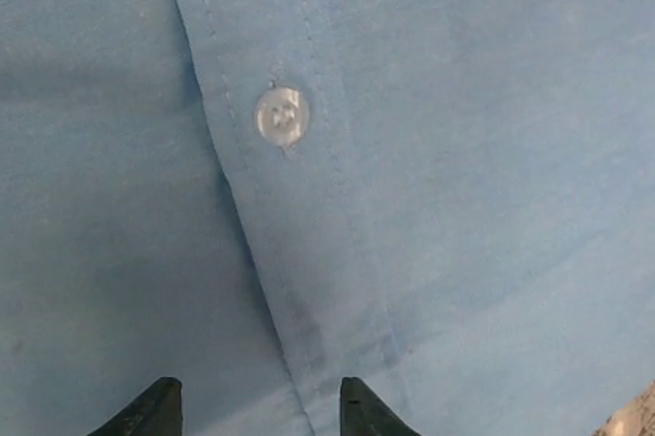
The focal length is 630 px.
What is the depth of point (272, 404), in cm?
17.4
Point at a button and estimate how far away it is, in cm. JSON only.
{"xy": [282, 110], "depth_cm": 12.9}
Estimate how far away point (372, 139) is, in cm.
14.0
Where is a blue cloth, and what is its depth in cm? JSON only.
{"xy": [37, 214], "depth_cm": 12.2}
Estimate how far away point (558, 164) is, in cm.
16.3
